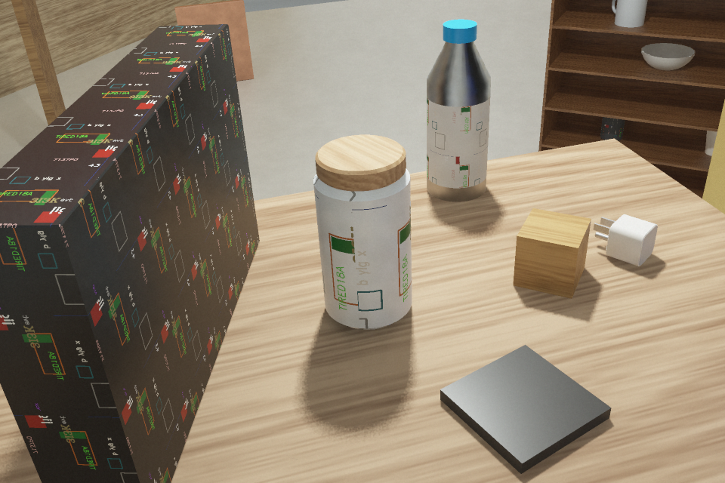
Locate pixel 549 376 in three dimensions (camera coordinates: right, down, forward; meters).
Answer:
(0.123, 0.090, 0.479)

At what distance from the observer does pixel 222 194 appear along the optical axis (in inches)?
21.24

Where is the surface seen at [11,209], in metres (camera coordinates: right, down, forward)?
(-0.152, -0.014, 0.315)

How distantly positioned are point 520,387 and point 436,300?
4.68 inches

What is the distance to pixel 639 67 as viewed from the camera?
2334mm

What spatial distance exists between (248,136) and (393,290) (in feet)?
8.656

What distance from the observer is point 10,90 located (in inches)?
144.34

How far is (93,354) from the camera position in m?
0.338

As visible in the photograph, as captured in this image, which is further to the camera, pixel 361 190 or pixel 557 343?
pixel 557 343

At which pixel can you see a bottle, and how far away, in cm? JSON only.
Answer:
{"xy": [458, 116], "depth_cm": 65.8}

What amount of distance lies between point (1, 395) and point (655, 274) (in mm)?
501

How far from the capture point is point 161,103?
41.8cm

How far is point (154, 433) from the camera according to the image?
0.405 metres

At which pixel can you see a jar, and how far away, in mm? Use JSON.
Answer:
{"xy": [364, 230], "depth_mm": 492}

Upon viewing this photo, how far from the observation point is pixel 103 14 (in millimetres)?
4096

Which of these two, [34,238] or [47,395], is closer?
[34,238]

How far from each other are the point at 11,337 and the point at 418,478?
0.235 m

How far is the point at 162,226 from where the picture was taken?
1.371ft

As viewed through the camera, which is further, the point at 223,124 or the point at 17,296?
the point at 223,124
